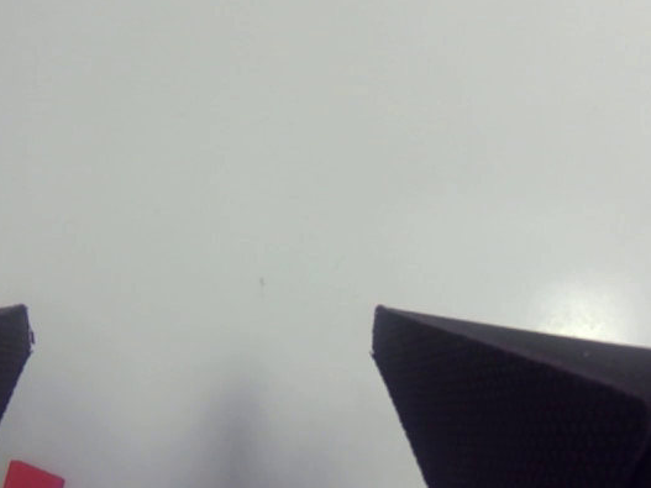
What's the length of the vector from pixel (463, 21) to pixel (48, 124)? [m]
about 0.193 m
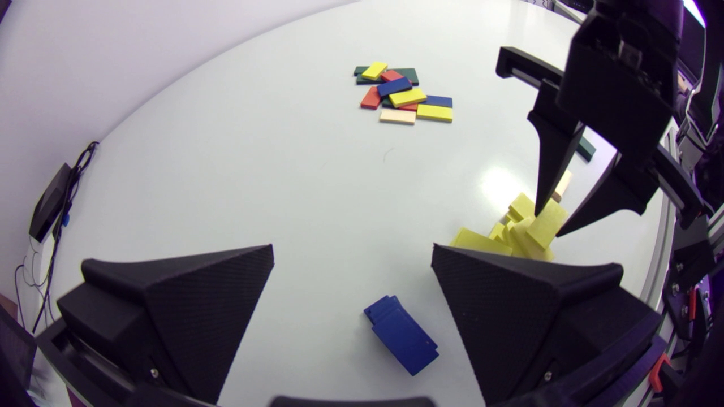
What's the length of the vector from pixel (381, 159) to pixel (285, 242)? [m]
about 0.122 m
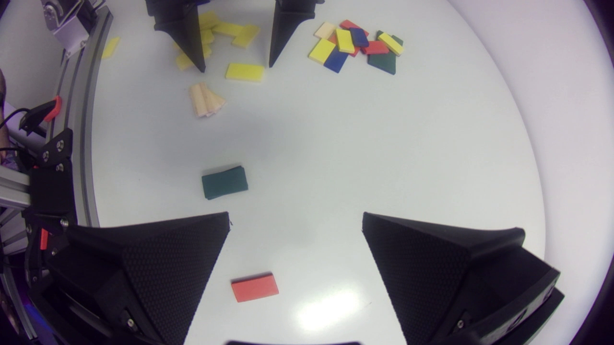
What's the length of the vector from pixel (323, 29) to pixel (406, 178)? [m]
about 0.227 m
